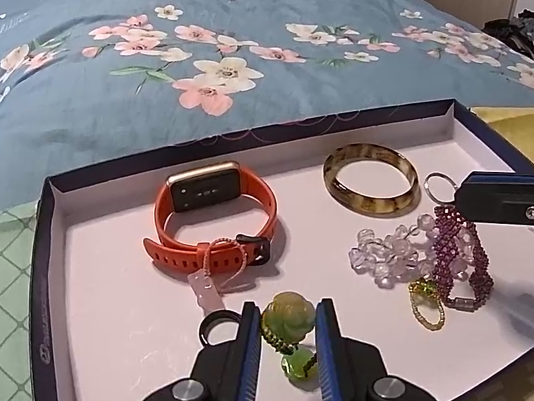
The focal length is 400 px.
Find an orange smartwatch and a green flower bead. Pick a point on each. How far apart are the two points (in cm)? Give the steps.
Orange smartwatch: pixel (218, 183), depth ≈ 22.2 cm
Green flower bead: pixel (290, 315), depth ≈ 12.3 cm
Offset in the image plane ≈ 6.2 cm
Depth offset = 22.2 − 12.3 = 9.9 cm
Straight-line distance = √(offset in the image plane² + depth offset²) = √(6.2² + 9.9²) = 11.7 cm
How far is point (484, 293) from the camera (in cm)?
19.2
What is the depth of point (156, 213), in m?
0.20
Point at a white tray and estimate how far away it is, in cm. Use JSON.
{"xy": [120, 321], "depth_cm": 17.6}
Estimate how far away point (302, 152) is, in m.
0.26
